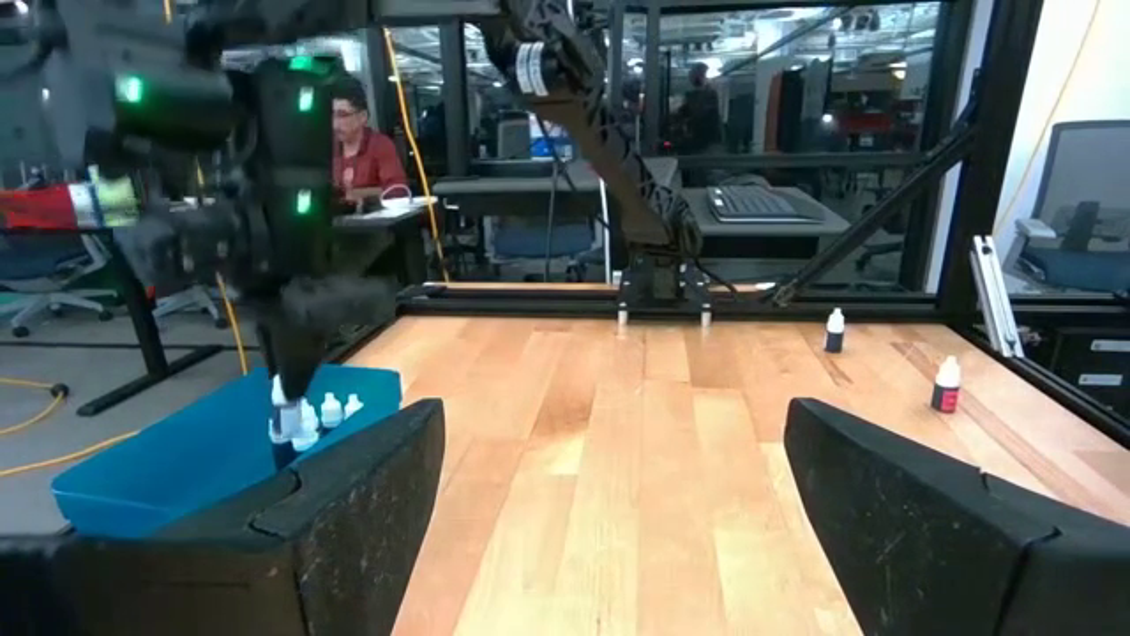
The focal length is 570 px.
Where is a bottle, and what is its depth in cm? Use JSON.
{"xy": [947, 382], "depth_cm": 49.6}
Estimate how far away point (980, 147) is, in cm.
63.7
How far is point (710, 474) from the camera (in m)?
0.42
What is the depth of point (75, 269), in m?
3.21
